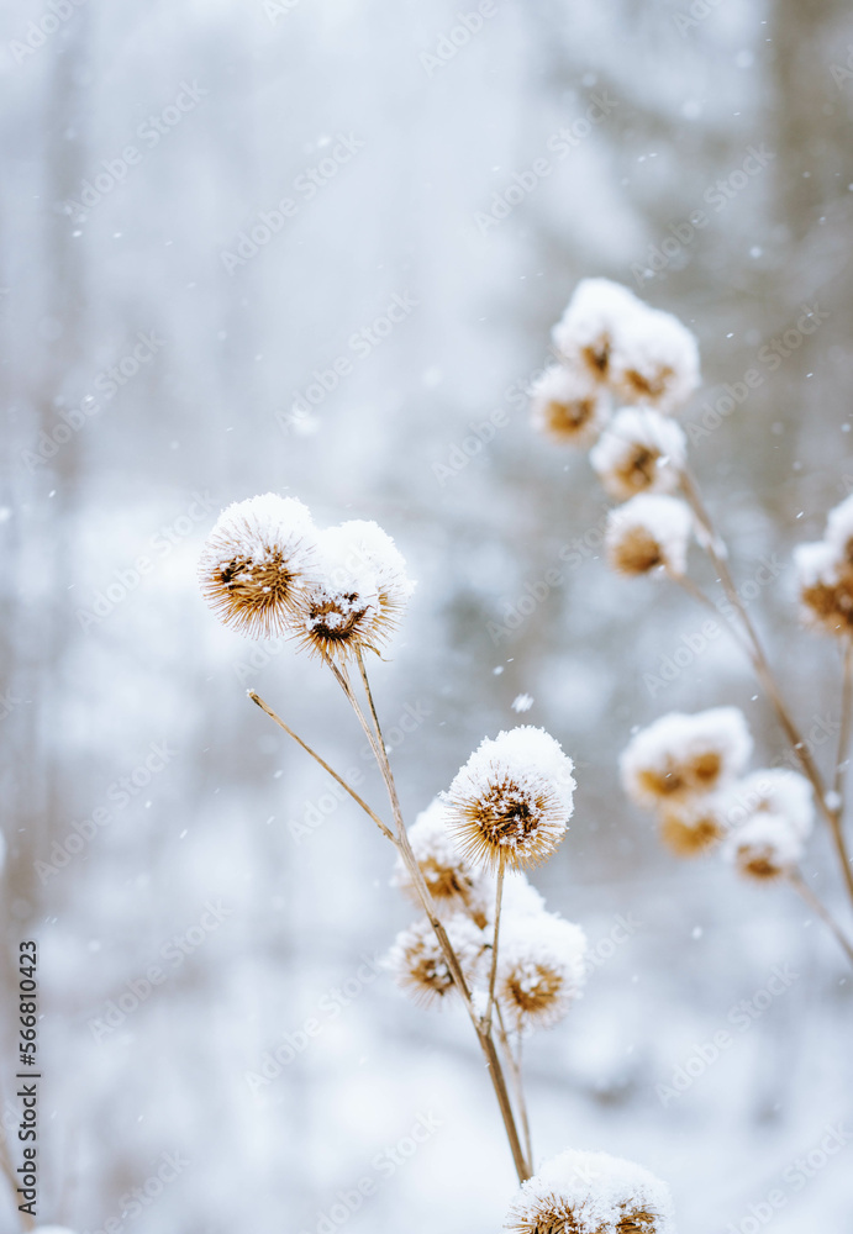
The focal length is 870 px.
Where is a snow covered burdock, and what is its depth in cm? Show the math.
Location: (303, 576)
Edges: (204, 547), (404, 606)
Apparent span = √((404 - 204)² + (606 - 547)²) = 209 px
True span ≈ 4.5 cm
Depth = focal length · true span / apparent span = 870 · 4.5 / 209 = 18.7 cm
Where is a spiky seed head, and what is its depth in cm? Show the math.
Location: (258, 563)
Edges: (240, 632), (277, 495)
Apparent span = √((277 - 240)² + (632 - 495)²) = 142 px
True span ≈ 3.1 cm
Depth = focal length · true span / apparent span = 870 · 3.1 / 142 = 19.0 cm
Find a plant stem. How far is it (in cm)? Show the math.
Location: (442, 932)
Edges: (361, 654), (527, 1176)
Apparent span = √((527 - 361)² + (1176 - 654)²) = 548 px
True span ≈ 11.8 cm
Depth = focal length · true span / apparent span = 870 · 11.8 / 548 = 18.7 cm
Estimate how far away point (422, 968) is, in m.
0.225
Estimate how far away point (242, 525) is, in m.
0.188
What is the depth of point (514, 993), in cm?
22.3
